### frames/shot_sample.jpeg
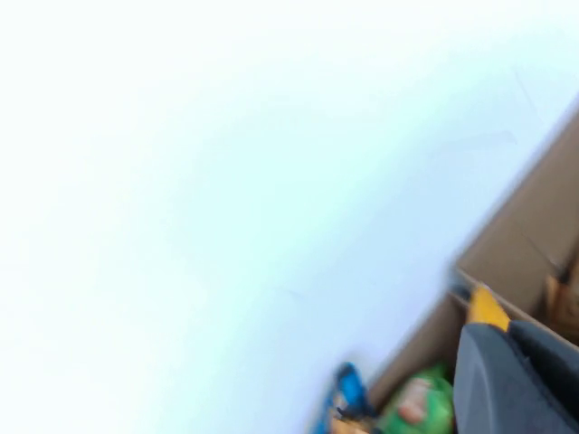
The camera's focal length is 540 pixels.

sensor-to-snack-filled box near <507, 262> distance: 654 mm
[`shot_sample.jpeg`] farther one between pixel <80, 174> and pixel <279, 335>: Pixel <279, 335>
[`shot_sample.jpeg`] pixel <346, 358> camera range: 571 mm
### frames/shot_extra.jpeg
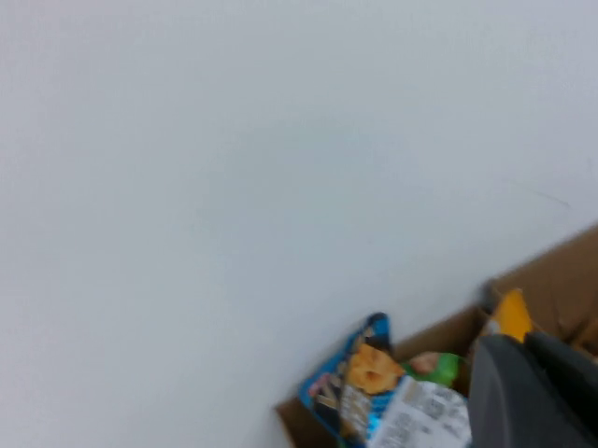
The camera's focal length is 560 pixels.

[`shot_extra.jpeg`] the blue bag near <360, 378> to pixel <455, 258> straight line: 194 mm
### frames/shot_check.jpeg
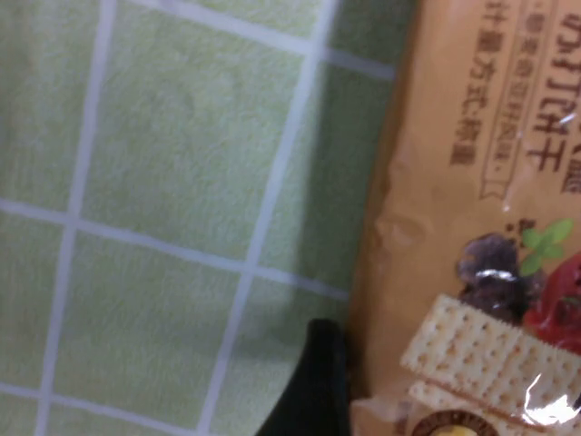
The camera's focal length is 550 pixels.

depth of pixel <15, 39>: 112 mm
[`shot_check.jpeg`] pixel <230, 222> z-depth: 122 mm
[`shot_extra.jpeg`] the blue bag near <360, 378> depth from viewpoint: 652 mm
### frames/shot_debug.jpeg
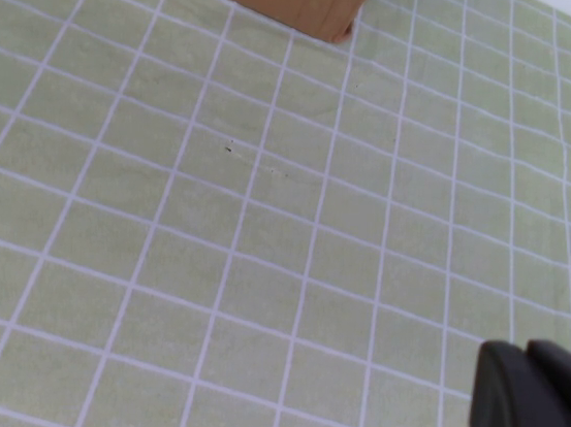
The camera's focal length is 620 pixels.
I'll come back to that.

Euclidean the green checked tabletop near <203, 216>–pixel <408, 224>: 149 mm
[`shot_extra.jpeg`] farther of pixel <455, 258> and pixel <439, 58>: Pixel <455, 258>
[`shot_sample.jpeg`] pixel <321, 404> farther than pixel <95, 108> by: 212 mm
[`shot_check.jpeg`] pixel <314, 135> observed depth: 115 mm
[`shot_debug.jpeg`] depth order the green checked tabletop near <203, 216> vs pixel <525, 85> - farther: Pixel <525, 85>
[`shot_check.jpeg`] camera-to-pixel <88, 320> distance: 133 mm
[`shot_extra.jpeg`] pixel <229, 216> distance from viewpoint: 554 mm
